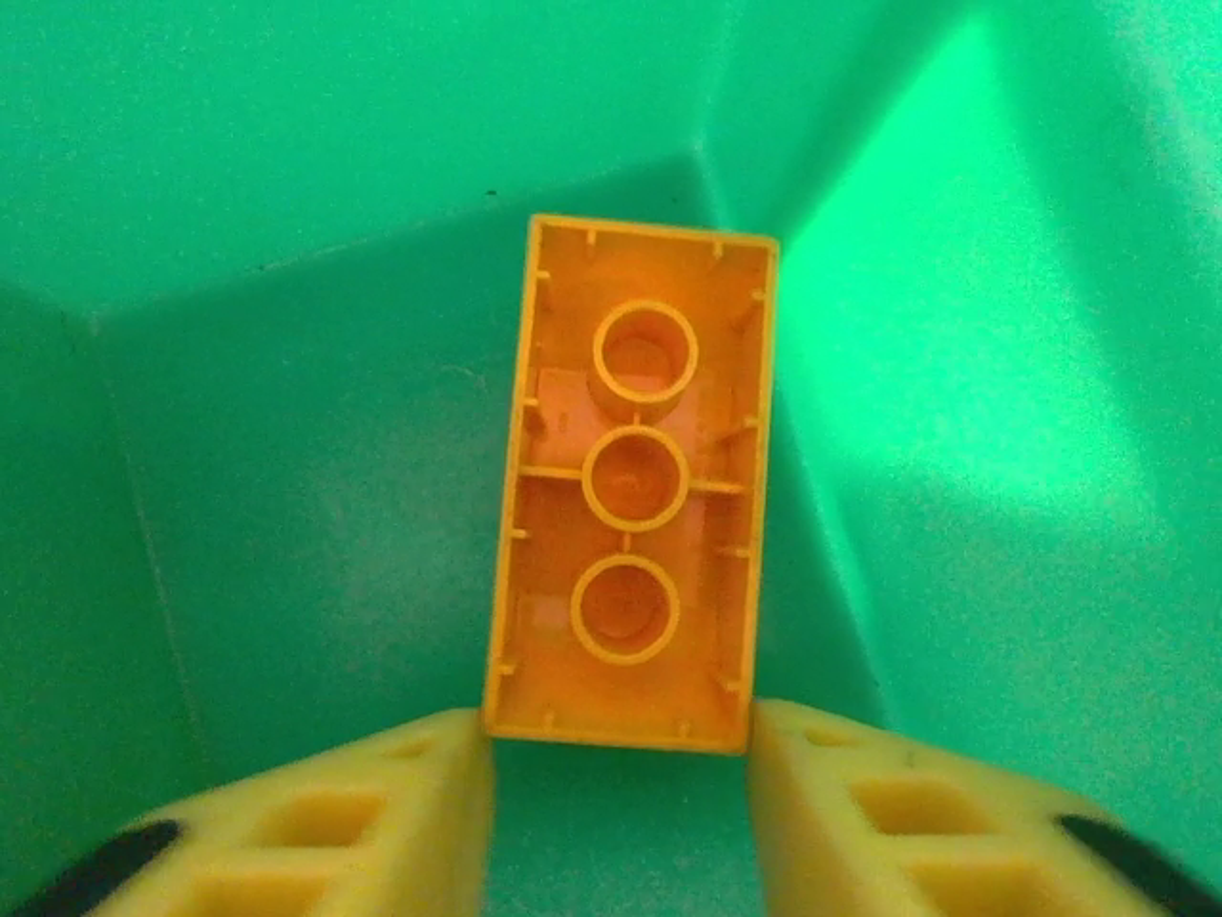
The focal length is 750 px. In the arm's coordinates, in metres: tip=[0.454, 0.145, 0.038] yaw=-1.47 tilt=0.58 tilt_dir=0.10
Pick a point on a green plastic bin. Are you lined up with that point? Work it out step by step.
Green plastic bin: at (308, 367)
Where the gripper would land: (622, 741)
Error right in the picture ≈ -0.050 m
Error up in the picture ≈ 0.054 m
Picture right, in the arm's axes = (cos(yaw), sin(yaw)) = (cos(-1.47), sin(-1.47)) = (0.101, -0.995)
Picture up, in the arm's axes = (-sin(yaw), cos(yaw)) = (0.995, 0.101)
Move = error right × picture right + error up × picture up = -0.050 × (0.101, -0.995) + 0.054 × (0.995, 0.101) = (0.049, 0.055) m
Goal = tip + move = (0.454, 0.145) + (0.049, 0.055) = (0.503, 0.200) m
Length of the move = √(0.049² + 0.055²) = 0.074 m
Lined up (within 0.02 m)? 0.074 ≥ 0.02, so no
